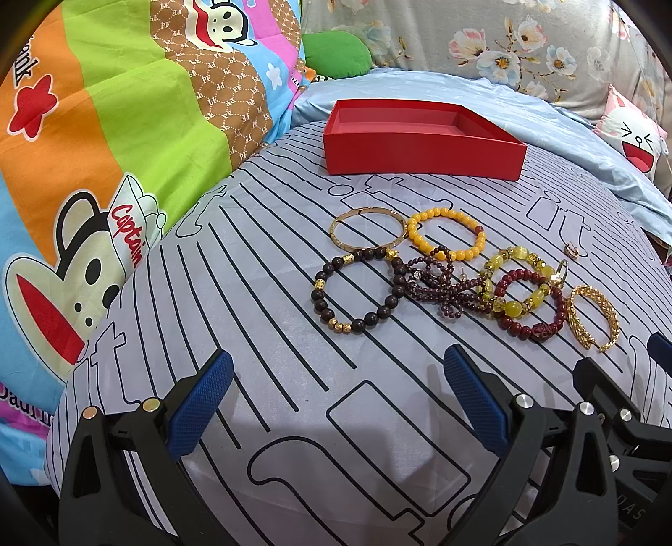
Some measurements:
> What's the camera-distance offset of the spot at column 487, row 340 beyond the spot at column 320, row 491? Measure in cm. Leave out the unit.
4.4
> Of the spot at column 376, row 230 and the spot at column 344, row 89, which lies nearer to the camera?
spot at column 376, row 230
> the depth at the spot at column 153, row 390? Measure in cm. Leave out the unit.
11.9
